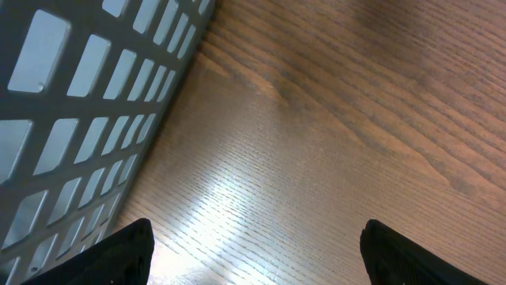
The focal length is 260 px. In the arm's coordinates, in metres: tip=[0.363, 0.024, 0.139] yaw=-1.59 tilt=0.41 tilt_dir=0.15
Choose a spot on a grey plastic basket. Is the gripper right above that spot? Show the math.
Grey plastic basket: at (58, 115)
Going straight down, the gripper lands at: (264, 170)
Offset right in the image: about -0.076 m
Offset up in the image: about 0.044 m
Image right, in the arm's axes = (cos(yaw), sin(yaw)) = (cos(-1.59), sin(-1.59)) = (-0.019, -1.000)
Image up, in the arm's axes = (-sin(yaw), cos(yaw)) = (1.000, -0.019)
Move = offset right * image right + offset up * image up = -0.076 * (-0.019, -1.000) + 0.044 * (1.000, -0.019) = (0.045, 0.075) m
Goal = tip + move = (0.363, 0.024) + (0.045, 0.075) = (0.408, 0.099) m
Distance to move = sqrt(0.045^2 + 0.075^2) = 0.087 m
Lined up (within 0.02 m)? 0.087 >= 0.02, so no
